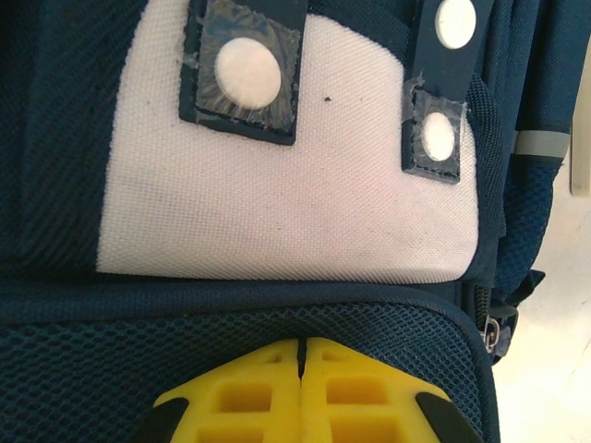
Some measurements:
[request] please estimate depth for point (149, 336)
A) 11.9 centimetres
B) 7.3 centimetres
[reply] B)
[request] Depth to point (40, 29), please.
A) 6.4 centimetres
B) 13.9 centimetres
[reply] A)
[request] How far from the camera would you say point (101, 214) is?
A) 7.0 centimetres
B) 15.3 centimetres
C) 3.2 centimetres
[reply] A)
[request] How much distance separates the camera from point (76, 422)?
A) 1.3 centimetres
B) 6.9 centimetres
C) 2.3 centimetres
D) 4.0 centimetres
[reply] B)
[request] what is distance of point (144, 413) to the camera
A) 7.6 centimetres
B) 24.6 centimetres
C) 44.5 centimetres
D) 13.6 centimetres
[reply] A)
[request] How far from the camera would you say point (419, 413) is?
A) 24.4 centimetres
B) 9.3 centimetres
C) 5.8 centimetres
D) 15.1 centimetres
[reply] C)
